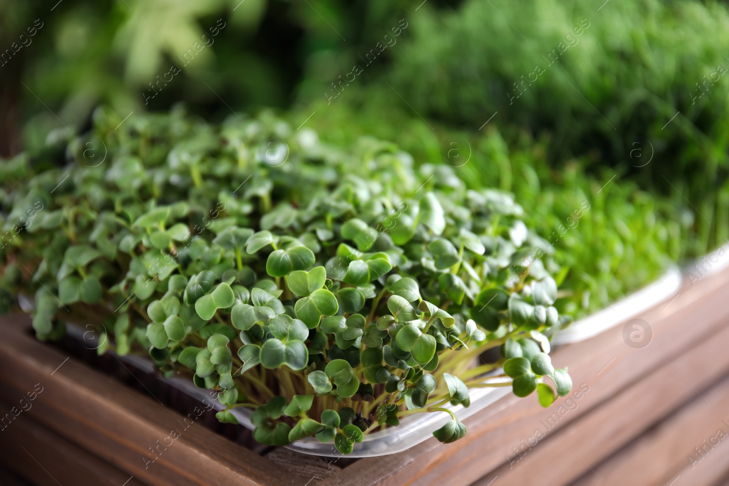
Q1. Distance from camera: which is greater, the spot at pixel (619, 360) or the spot at pixel (218, 361)?
A1. spot at pixel (619, 360)

Q2. Distance from camera: which is greater, the spot at pixel (62, 404) or the round green leaf near (315, 307)?
A2. spot at pixel (62, 404)

Q3. Guess how far the spot at pixel (11, 408) is from the lens. I need it in cm. Digits only.
A3. 29.6

Q4. How far from the round green leaf near (315, 307) is the spot at pixel (62, 404)? I need it in cm. Digits only.
A4. 11.3

Q5. Distance of the spot at pixel (218, 361) relative to the spot at pixel (11, 408)? I need it in cm. Digits only.
A5. 12.5

